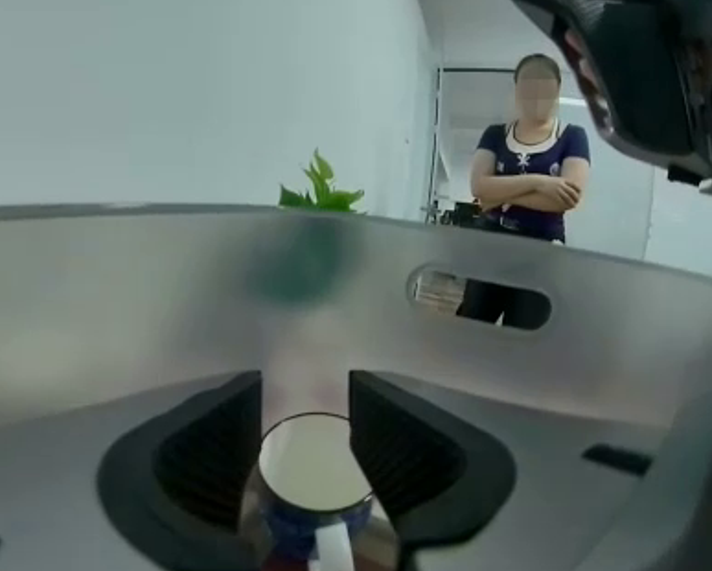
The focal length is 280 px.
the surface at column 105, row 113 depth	18.7cm
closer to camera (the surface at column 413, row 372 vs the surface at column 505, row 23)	The surface at column 413, row 372
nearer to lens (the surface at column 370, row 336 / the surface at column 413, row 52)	The surface at column 370, row 336
